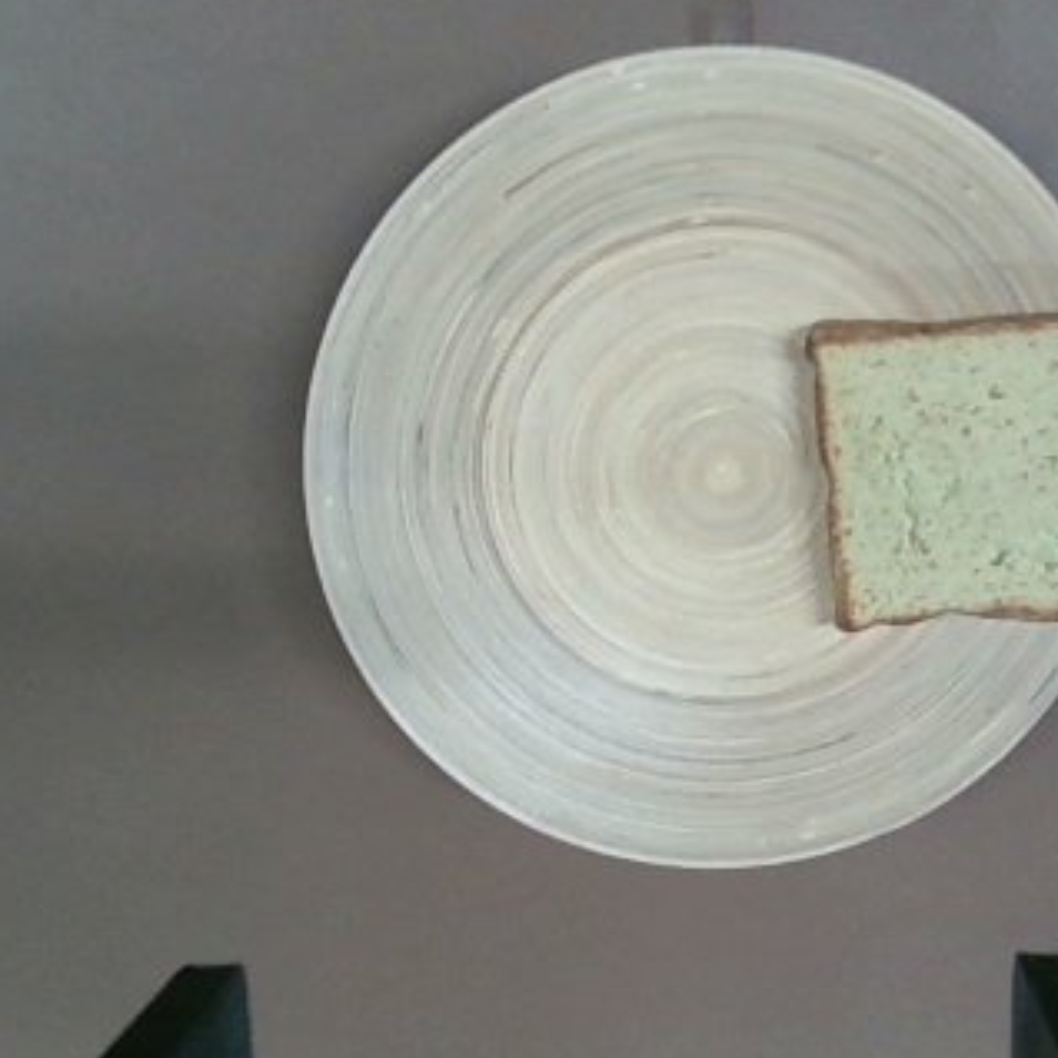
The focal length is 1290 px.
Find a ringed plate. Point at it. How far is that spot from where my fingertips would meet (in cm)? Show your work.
Where the fingertips would meet: at (638, 984), depth ~ 16.4 cm
Ringed plate: at (610, 484), depth ~ 49.0 cm
Ahead = object depth - fingertip depth = 49.0 - 16.4 = 32.6 cm
Right of the fingertips ~ -3.1 cm
Down from the fingertips ~ -6.7 cm
Straight-line distance = sqrt(ahead**2 + right**2 + down**2) = sqrt(32.6**2 + (-3.1)**2 + (-6.7)**2) = 33.4 cm
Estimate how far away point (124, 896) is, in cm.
52.2
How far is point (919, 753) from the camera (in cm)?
50.2
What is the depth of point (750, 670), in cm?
50.8
